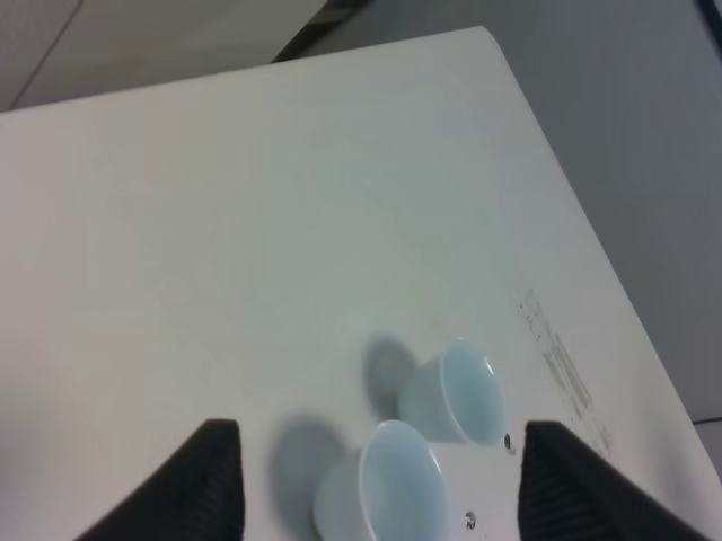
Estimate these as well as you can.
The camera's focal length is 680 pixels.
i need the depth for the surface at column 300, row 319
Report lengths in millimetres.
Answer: 330 mm
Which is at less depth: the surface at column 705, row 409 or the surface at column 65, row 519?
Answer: The surface at column 65, row 519
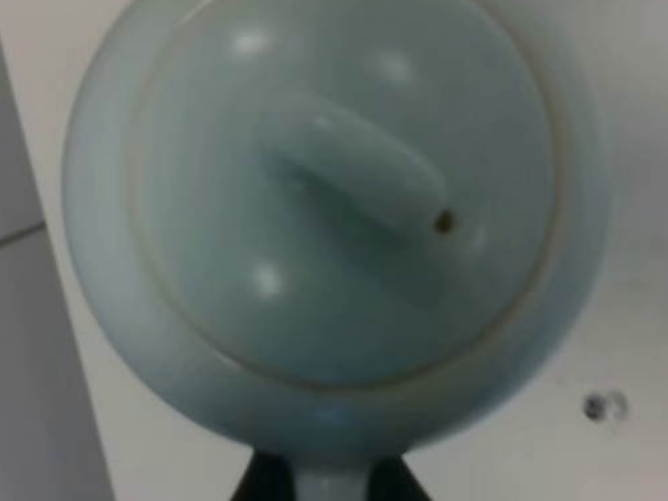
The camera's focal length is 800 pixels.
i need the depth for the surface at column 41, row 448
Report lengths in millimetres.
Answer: 383 mm
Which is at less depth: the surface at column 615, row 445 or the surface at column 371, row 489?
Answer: The surface at column 371, row 489
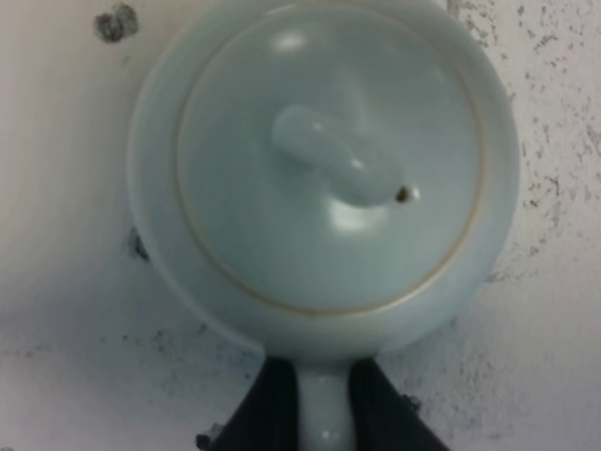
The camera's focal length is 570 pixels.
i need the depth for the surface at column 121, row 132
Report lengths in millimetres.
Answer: 176 mm
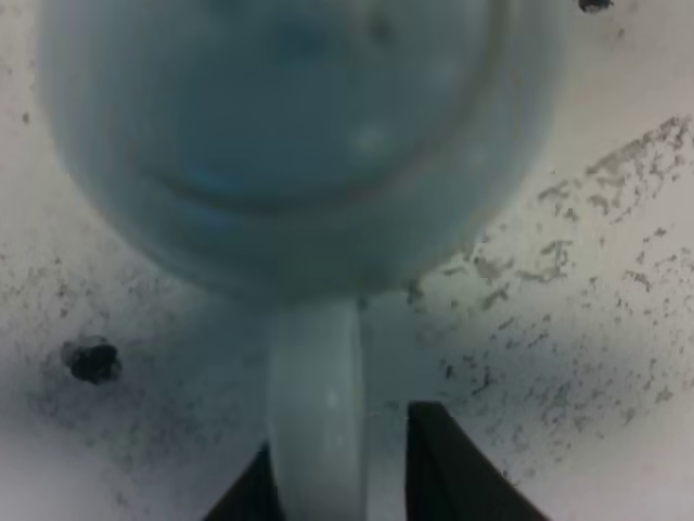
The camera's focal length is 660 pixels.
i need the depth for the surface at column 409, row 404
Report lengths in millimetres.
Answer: 156 mm
